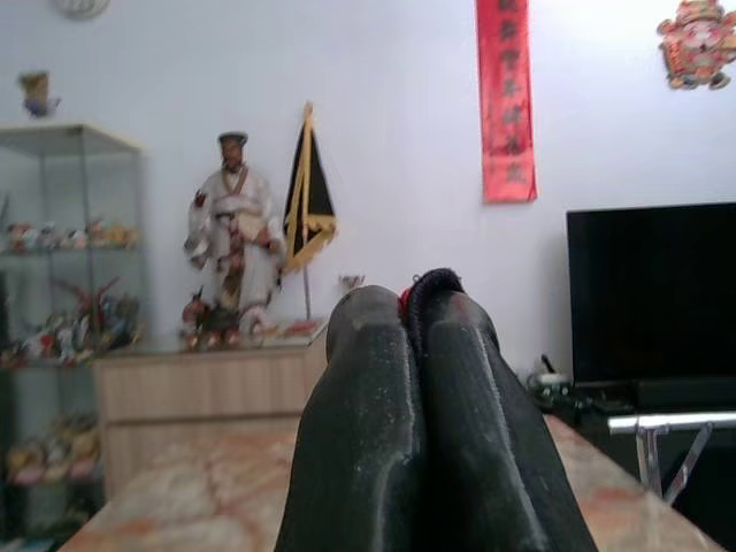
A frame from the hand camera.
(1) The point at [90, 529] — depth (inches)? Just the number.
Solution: 27.0
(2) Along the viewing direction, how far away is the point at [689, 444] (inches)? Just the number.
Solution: 29.0
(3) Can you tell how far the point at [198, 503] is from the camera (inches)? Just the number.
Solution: 29.1
